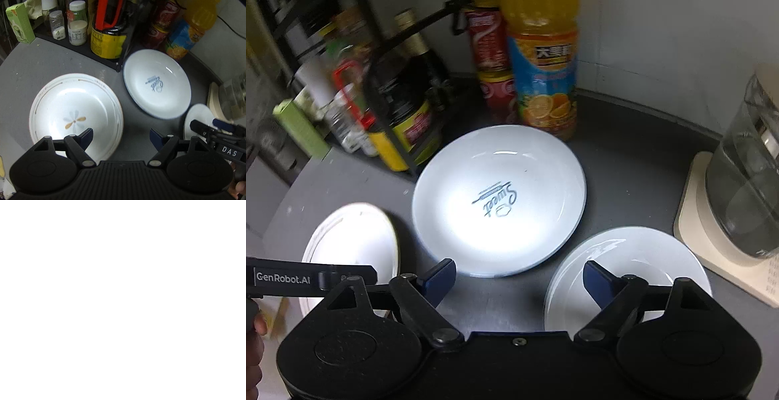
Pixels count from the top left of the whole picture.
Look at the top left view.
Please report the distance between the lens and the dark grey countertop at x=46, y=61. (Unit: cm) Round it. -> 25 cm
closer one? the flower plate at x=75, y=114 / the condiment rack at x=110, y=61 -> The flower plate
Say how far the flower plate at x=75, y=114 is from the condiment rack at x=110, y=61. (Unit: cm) Round it. -> 15 cm
distance camera the surface at x=125, y=108
(Unit: cm) Round it. -> 26 cm
i need the depth for the surface at x=133, y=157
(Unit: cm) Round it. -> 23 cm
How far into the scene is the surface at x=111, y=40, counting from the camera in cm? Round it. -> 21 cm
